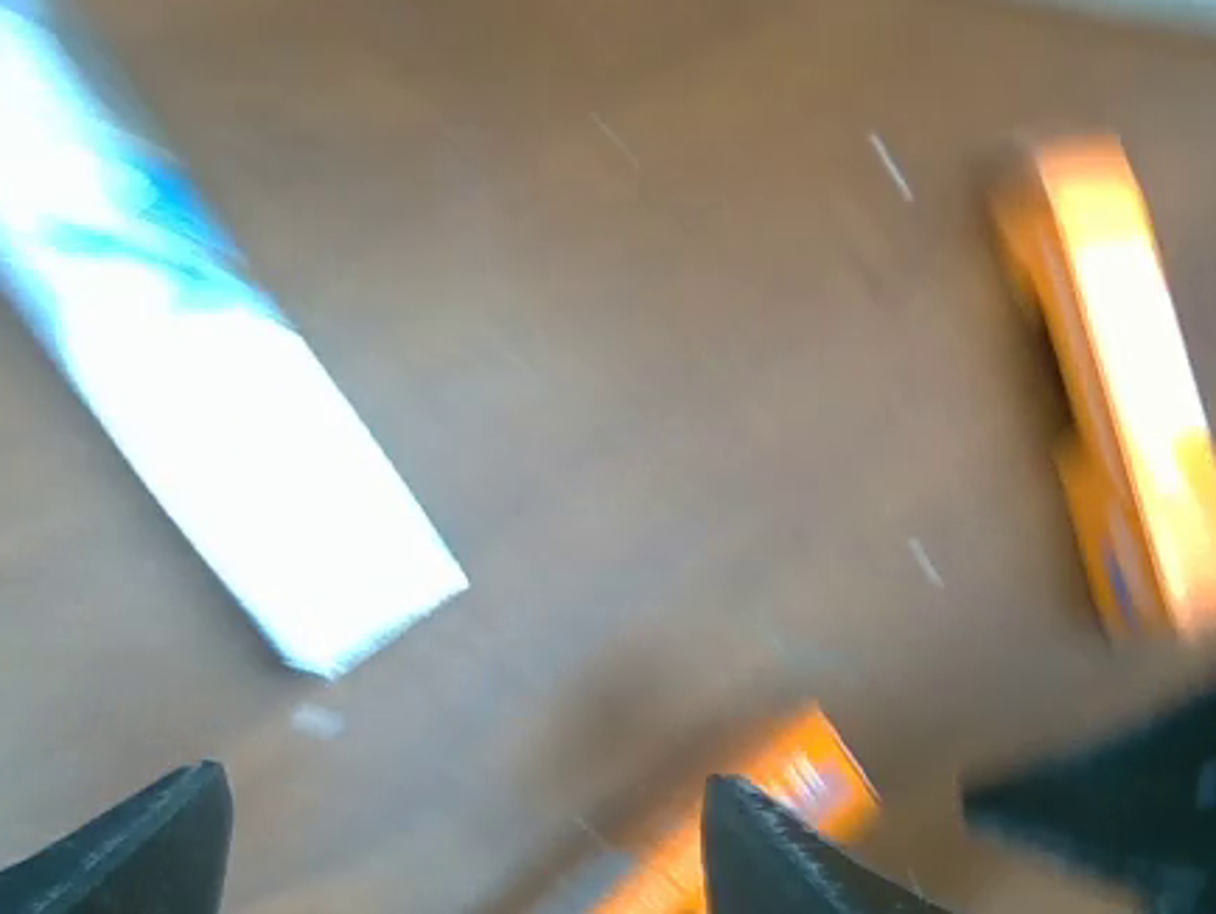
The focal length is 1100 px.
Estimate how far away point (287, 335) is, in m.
0.28
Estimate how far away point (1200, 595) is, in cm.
37.2
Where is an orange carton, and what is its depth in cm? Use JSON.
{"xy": [1080, 248], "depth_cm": 37.5}
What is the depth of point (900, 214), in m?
0.39
